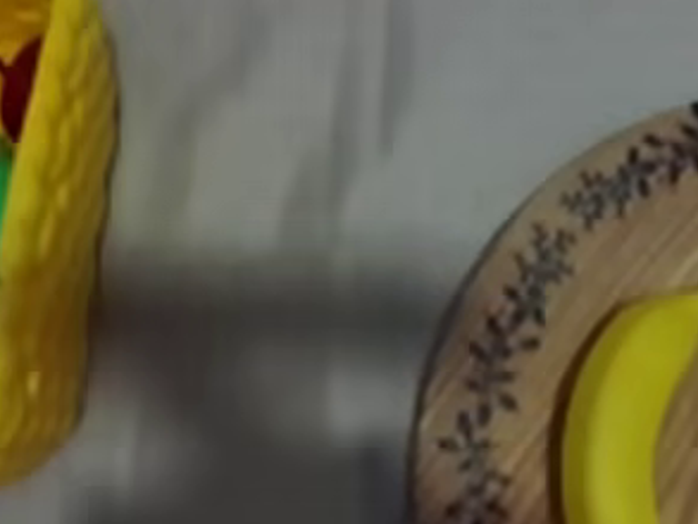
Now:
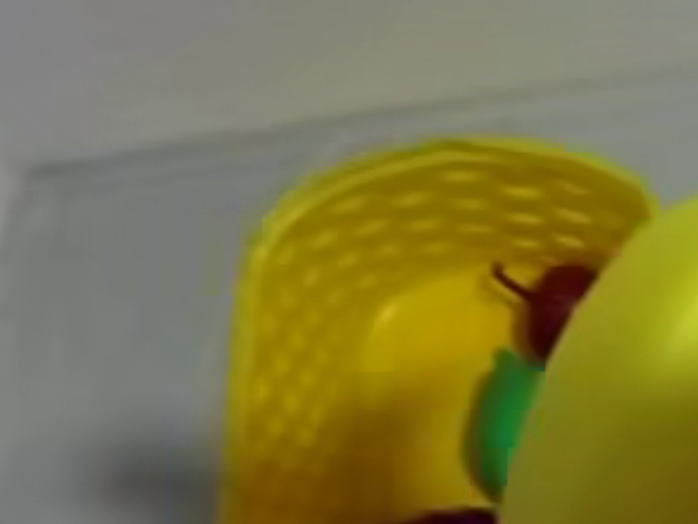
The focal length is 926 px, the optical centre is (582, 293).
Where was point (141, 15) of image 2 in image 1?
out of view
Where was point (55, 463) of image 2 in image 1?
out of view
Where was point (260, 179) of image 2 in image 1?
out of view
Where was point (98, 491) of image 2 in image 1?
out of view
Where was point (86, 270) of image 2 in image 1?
out of view
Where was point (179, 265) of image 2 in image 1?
out of view
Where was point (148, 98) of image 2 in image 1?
out of view
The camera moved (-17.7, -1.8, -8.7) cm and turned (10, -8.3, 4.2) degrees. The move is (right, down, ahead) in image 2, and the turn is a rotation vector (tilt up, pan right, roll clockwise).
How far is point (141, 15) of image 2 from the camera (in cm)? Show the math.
In image 1: out of view, so can't triangulate
Depth ~ 46.7 cm
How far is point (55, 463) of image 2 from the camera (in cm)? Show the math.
In image 1: out of view, so can't triangulate
Depth ~ 50.1 cm
